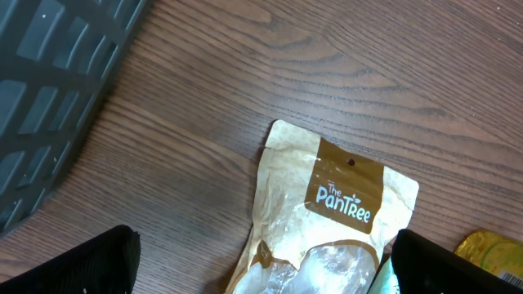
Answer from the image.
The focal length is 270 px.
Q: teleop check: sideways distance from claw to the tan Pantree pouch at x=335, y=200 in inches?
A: 2.4 in to the right
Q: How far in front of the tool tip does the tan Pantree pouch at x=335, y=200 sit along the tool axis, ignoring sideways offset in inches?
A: 4.1 in
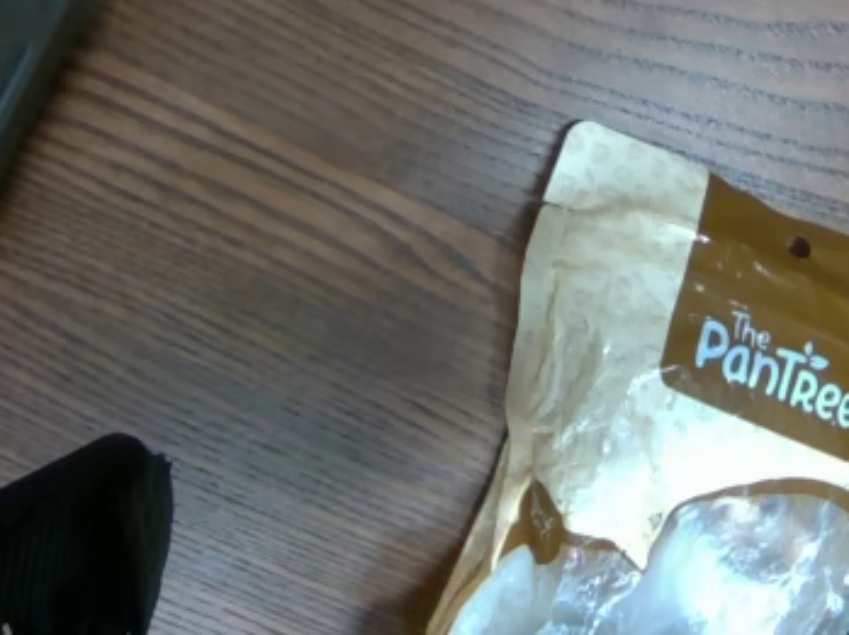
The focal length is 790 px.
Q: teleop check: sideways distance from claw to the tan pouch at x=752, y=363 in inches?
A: 2.4 in to the right
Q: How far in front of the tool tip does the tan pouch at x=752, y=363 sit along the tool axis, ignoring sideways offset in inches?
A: 4.1 in
